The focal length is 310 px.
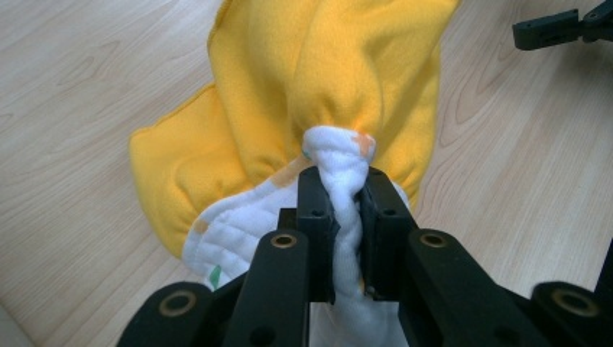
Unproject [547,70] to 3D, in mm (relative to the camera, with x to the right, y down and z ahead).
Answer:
(220, -95, 284)

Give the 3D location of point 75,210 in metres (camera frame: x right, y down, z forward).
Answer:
(-0.157, 0.025, 0.212)

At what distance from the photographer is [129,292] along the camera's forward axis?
0.19 metres

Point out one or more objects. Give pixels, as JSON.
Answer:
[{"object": "small soft garment", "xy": [340, 78]}]

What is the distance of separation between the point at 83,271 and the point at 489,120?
31.8 centimetres

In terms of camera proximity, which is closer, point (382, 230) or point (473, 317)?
point (473, 317)

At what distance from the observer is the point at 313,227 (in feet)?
0.25

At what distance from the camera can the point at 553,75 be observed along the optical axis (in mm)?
282

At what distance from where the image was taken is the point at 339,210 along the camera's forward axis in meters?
0.08

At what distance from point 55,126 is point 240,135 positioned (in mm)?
201

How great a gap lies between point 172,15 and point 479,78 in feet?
0.93

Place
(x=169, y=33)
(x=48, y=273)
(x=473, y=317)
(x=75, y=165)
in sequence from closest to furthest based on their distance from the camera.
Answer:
1. (x=473, y=317)
2. (x=48, y=273)
3. (x=75, y=165)
4. (x=169, y=33)

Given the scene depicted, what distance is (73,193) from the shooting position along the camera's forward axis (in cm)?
21.6

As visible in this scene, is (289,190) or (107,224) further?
(107,224)

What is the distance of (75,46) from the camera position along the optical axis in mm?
266

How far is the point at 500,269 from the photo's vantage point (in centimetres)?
21.1

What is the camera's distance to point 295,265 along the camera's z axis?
0.206ft

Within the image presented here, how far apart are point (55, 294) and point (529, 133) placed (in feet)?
1.18
